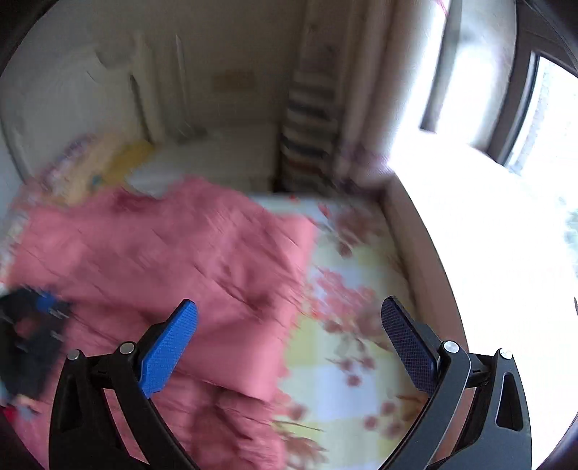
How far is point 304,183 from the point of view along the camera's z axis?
2.442 feet

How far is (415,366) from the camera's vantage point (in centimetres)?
6.7

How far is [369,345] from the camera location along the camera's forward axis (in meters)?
0.21

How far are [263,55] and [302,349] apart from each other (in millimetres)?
972

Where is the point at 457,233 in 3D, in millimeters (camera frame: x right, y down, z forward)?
(217, -8, 227)

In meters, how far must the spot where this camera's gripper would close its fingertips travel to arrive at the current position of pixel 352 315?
0.14

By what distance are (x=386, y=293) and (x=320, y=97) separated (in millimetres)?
564

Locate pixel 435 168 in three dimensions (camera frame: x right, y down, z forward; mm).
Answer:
(267, -130, 329)

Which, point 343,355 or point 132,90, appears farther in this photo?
point 132,90

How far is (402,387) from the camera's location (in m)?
0.18

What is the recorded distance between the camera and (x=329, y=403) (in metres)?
0.17

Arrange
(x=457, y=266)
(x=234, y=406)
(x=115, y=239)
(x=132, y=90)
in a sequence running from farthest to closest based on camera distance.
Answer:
1. (x=132, y=90)
2. (x=115, y=239)
3. (x=457, y=266)
4. (x=234, y=406)

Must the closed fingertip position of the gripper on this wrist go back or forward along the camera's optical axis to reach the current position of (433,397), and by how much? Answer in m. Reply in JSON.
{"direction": "back", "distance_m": 0.087}

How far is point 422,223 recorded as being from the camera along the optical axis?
0.781 feet

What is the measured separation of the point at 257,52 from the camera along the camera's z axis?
65.2 centimetres

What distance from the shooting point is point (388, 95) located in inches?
8.91

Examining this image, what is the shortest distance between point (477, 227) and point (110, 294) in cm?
51.2

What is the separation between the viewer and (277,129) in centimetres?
88.9

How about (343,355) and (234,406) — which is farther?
(343,355)

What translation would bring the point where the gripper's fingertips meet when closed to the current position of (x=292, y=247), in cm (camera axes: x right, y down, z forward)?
(0.3, -2.8, 10.3)

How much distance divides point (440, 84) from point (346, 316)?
1.871 feet

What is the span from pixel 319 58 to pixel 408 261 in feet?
1.92

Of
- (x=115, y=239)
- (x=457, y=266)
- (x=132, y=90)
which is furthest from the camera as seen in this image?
(x=132, y=90)

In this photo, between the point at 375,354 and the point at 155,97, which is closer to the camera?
the point at 375,354

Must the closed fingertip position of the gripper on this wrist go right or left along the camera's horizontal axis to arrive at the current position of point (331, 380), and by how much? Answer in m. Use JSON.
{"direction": "right", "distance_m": 0.041}

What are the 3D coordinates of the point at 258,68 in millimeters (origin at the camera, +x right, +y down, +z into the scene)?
(-128, -697, 712)

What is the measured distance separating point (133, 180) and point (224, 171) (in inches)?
15.82
